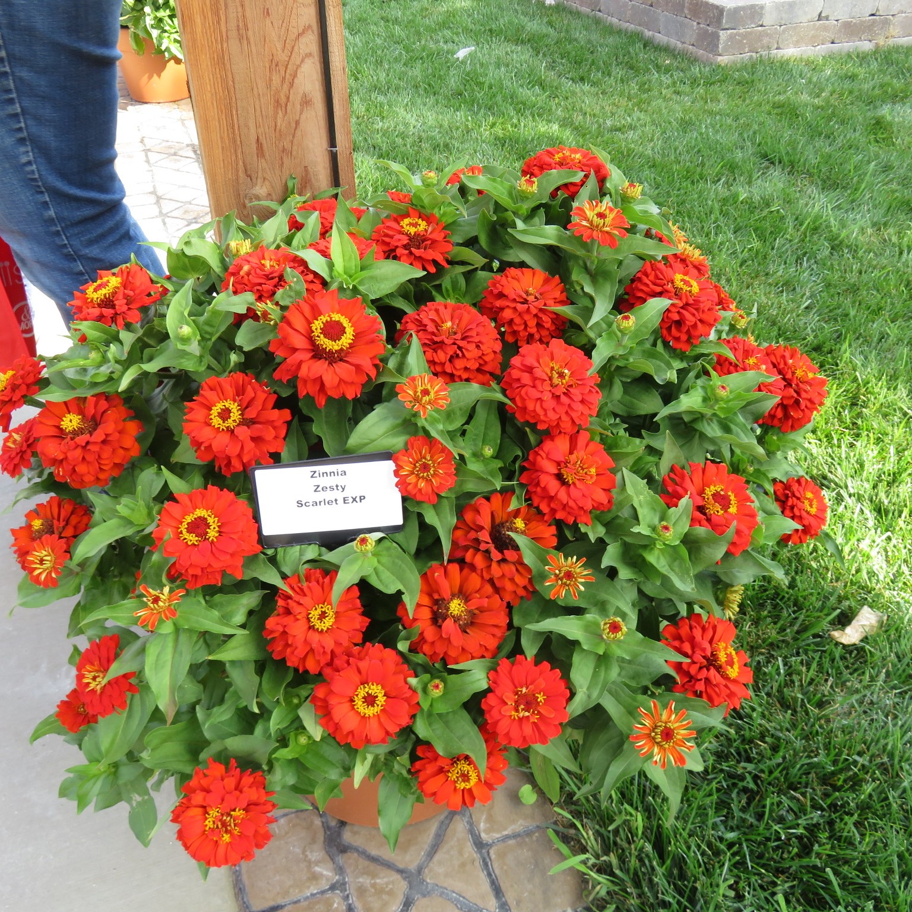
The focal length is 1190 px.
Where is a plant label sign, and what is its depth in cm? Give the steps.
Location: (326, 500)
Opposite edges: (257, 507), (398, 493)
Apparent size = sqrt((398 - 257)^2 + (507 - 493)^2) = 142 px
Physical size: about 10.2 cm
Depth = focal length * physical size / apparent size = 1190 * 10.2 / 142 = 85.5 cm
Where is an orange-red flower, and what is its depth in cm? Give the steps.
Location: (328, 347)
Opposite edges: (275, 376), (379, 318)
Apparent size = sqrt((379 - 275)^2 + (376 - 318)^2) = 119 px
Physical size: about 8.2 cm
Depth = focal length * physical size / apparent size = 1190 * 8.2 / 119 = 82.0 cm
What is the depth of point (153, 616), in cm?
79.8
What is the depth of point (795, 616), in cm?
119.1
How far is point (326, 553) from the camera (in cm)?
86.8
